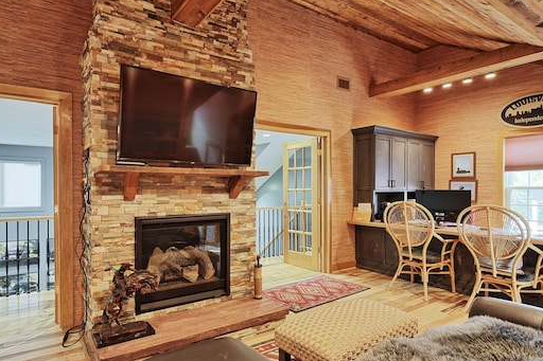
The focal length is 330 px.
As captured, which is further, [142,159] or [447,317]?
[447,317]

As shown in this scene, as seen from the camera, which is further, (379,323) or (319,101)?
(319,101)

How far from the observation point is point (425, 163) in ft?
19.1

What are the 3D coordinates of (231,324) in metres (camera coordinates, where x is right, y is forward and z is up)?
(-0.32, 2.56, -1.14)

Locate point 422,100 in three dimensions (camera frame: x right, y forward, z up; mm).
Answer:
(2646, 6200, 1414)

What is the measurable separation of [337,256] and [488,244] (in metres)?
2.03

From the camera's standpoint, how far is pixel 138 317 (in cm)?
259

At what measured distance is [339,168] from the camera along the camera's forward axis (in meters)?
5.04

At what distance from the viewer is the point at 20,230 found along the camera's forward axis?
24.9 ft

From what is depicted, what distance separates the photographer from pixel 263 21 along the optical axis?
418 cm

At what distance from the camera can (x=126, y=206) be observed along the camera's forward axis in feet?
8.55

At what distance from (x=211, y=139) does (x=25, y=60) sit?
5.31 ft

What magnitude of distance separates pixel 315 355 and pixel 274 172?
707 centimetres

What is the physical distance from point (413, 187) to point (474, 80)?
1.91 metres

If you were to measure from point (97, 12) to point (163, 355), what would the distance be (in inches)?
102

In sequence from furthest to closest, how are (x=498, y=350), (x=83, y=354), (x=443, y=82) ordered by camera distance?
(x=443, y=82) → (x=83, y=354) → (x=498, y=350)

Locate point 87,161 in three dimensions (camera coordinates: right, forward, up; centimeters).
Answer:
(-152, 263, 16)

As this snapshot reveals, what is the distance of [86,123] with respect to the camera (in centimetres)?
265

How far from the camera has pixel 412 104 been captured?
20.4ft

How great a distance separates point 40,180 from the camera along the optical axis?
7881 millimetres

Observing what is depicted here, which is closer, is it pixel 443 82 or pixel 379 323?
pixel 379 323

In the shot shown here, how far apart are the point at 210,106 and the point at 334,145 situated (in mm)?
2512

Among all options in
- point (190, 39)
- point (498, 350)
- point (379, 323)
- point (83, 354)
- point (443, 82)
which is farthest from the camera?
point (443, 82)
